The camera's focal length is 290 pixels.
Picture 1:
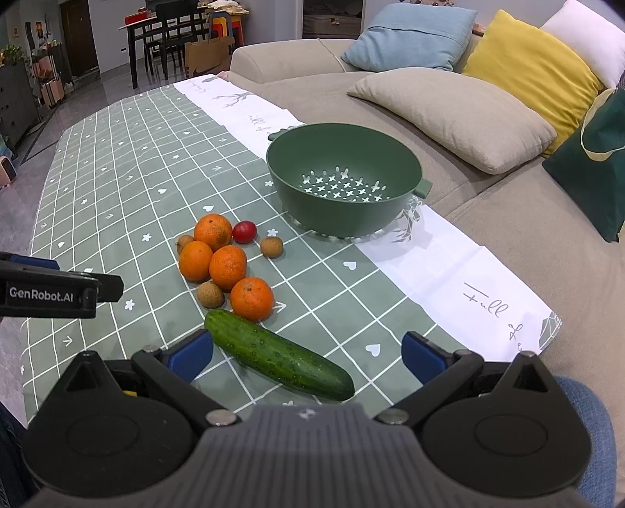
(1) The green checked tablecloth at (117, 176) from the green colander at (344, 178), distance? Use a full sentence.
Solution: The Euclidean distance from the green checked tablecloth at (117, 176) to the green colander at (344, 178) measures 42.2 cm.
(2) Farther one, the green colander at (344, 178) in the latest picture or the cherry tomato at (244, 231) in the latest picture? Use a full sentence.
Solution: Between the green colander at (344, 178) in the latest picture and the cherry tomato at (244, 231) in the latest picture, the greater distance from the camera belongs to the green colander.
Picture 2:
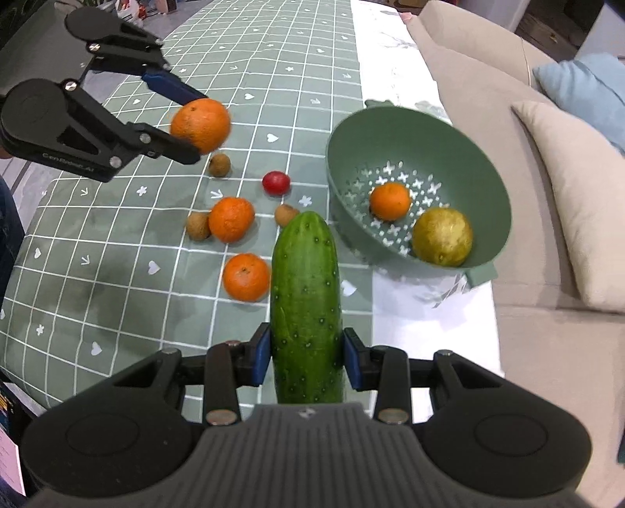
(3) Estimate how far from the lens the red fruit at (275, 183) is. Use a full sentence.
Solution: The image puts the red fruit at (275, 183) at a depth of 29.9 cm.
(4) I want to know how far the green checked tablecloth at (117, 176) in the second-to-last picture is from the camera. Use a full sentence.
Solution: The green checked tablecloth at (117, 176) in the second-to-last picture is at a depth of 45.9 cm.
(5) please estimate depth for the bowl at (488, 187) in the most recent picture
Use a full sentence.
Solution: The range from the camera to the bowl at (488, 187) in the most recent picture is 27.0 cm.
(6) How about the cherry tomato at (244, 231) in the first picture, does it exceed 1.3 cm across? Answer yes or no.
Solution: Yes.
